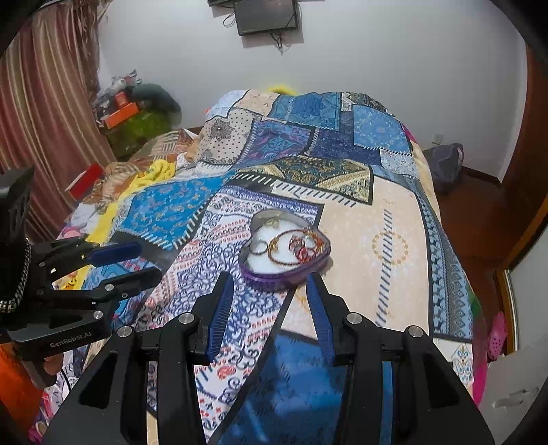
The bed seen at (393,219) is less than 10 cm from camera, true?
No
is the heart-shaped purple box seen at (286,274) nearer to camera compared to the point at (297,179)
Yes
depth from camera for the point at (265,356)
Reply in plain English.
The z-distance from the camera to the point at (265,356) is 16.1 cm.
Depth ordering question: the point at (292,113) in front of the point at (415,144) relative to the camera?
No
